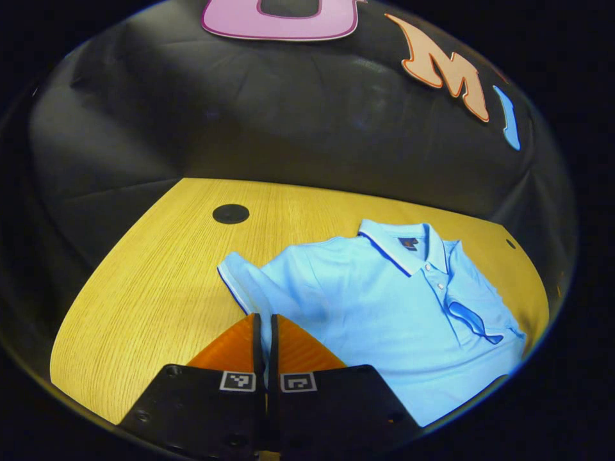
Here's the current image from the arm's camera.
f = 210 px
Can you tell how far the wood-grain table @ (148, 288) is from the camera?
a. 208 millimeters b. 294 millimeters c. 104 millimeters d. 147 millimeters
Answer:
d
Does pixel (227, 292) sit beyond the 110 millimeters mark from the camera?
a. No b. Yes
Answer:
b
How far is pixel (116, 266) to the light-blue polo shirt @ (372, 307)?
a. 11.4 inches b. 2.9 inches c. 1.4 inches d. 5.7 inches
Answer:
a
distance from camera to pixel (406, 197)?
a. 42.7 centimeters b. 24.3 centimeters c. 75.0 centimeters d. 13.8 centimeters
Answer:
a
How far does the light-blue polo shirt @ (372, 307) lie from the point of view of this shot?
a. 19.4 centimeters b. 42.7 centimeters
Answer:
a
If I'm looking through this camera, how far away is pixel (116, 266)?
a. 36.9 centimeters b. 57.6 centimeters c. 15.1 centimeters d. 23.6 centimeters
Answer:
c
